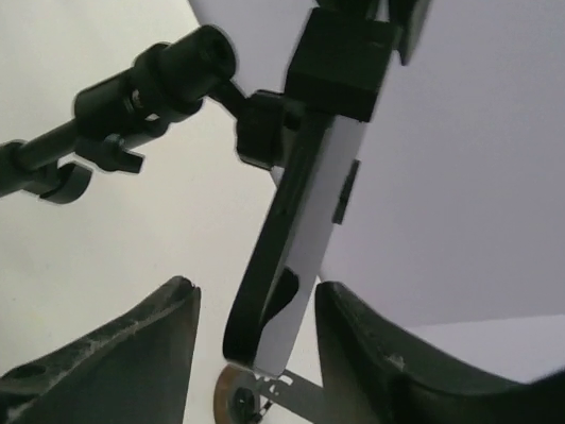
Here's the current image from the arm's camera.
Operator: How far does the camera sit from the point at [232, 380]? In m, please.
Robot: 0.533
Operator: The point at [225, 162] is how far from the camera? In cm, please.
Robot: 65.2
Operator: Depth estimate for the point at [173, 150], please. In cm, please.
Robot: 55.3
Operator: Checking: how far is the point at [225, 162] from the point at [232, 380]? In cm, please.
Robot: 29.6
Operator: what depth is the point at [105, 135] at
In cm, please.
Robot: 16.9
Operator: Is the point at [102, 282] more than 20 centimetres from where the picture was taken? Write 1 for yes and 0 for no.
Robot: 1
